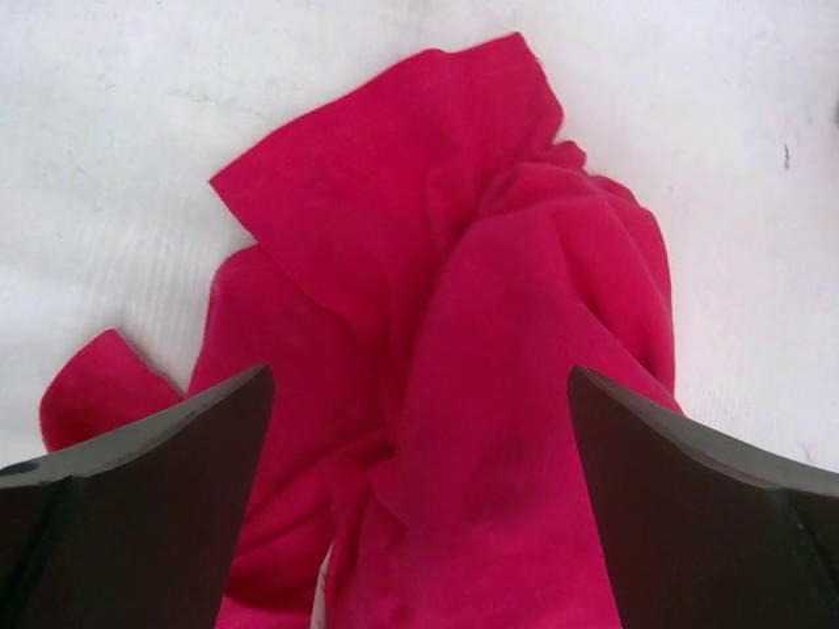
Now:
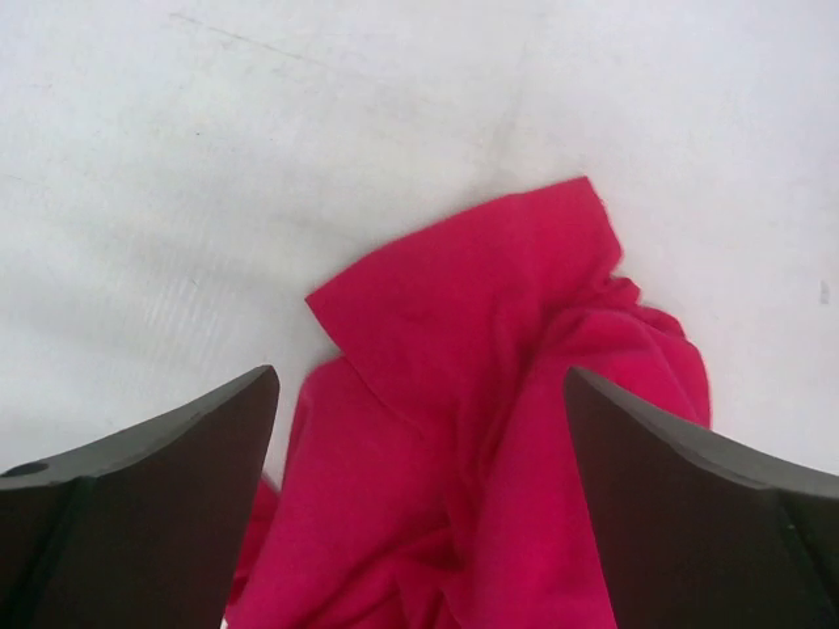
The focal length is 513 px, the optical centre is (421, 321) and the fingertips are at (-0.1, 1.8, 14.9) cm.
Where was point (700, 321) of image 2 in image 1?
[653, 188]
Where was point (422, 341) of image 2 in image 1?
[345, 222]
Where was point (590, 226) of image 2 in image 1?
[527, 87]
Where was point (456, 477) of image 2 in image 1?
[390, 367]
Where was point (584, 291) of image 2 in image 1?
[523, 158]
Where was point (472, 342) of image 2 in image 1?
[402, 221]
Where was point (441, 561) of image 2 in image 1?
[372, 458]
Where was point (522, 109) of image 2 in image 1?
out of view
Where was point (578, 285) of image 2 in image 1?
[517, 151]
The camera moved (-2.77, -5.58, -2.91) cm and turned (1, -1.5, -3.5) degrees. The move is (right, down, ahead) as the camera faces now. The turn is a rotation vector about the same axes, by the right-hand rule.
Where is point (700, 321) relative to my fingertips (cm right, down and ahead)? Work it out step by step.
In image 1: (653, 188)
Lens distortion: small
Without the rotation = (653, 188) rotated by (-1, 1.5, 3.5) degrees = (676, 211)
Disparity in y = 211 - 321 = -110 px
Pixels from centre = 211 - 321 = -110 px
Depth = (focal length · move down - pixels from centre · move ahead) / disparity = (513 · (-5.58) - (-110) · (-2.91)) / (-110) = (-2862.54 - 320.1) / (-110) = -3182.64 / (-110) = 28.9 cm
Right of the camera ≈ 15.9 cm
Down from the camera ≈ 0.0 cm
Offset = (right, down, depth) - fingertips = (15.9, 0.0, 28.9) - (-0.1, 1.8, 14.9) = (16.0, -1.8, 14.0) cm
Between the fingers? no
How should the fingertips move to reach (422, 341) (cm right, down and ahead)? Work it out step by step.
In image 1: (345, 222)
Lens distortion: small
Without the rotation = (345, 222) rotated by (-1, 1.5, 3.5) degrees = (365, 228)
Disparity in y = 228 - 341 = -113 px
Pixels from centre = 228 - 321 = -93 px
Depth = (focal length · move down - pixels from centre · move ahead) / disparity = (513 · (-5.58) - (-93) · (-2.91)) / (-113) = (-2862.54 - 270.63) / (-113) = -3133.17 / (-113) = 27.7 cm
Right of the camera = (x - centre x) · depth / focal length = (422 - 421) · 27.7 / 513 = 0.1 cm
Down from the camera = (y - centre y) · depth / focal length = (341 - 321) · 27.7 / 513 = 1.1 cm
Offset = (right, down, depth) - fingertips = (0.1, 1.1, 27.7) - (-0.1, 1.8, 14.9) = (0.2, -0.7, 12.8) cm
Between the fingers? no
